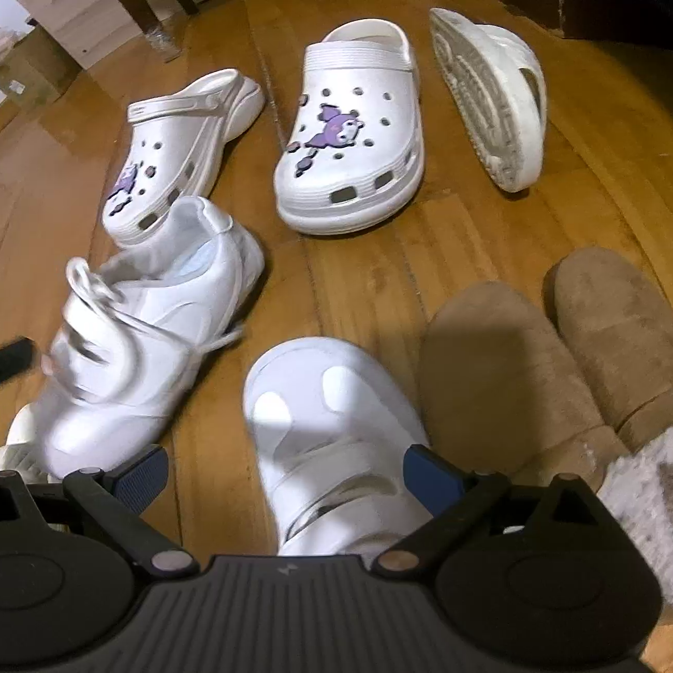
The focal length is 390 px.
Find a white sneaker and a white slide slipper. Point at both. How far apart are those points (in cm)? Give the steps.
White sneaker: at (331, 424), depth ≈ 20.4 cm
White slide slipper: at (351, 164), depth ≈ 24.4 cm
Difference across the image ≈ 17.0 cm
Depth difference = 24.4 - 20.4 = 4.0 cm
Straight-line distance = √(difference across the image² + depth difference²) = √(17.0² + 4.0²) = 17.5 cm
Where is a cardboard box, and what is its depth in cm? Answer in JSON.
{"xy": [38, 71], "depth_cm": 80.1}
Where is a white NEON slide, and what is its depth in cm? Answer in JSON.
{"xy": [181, 132], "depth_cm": 32.6}
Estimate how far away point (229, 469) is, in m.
0.281
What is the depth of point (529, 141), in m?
0.185
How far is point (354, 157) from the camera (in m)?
0.244
